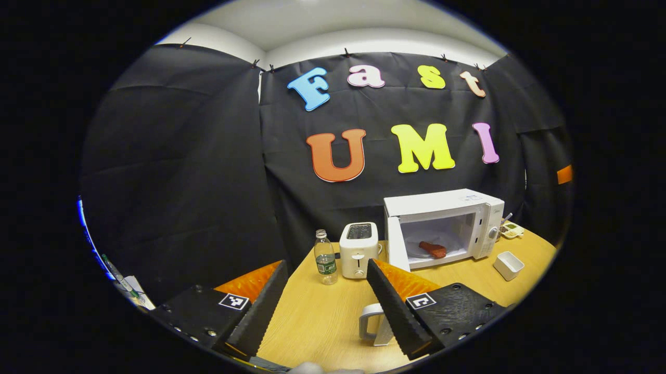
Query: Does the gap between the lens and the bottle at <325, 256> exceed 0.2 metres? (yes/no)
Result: Yes.
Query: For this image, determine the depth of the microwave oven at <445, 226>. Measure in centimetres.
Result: 55.2 centimetres.
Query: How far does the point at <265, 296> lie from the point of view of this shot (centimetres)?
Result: 7.9 centimetres.
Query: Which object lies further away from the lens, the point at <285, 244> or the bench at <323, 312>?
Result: The point at <285, 244>.
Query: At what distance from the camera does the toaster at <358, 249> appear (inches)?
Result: 17.2 inches.
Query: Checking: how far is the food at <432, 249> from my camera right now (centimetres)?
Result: 47.1 centimetres.
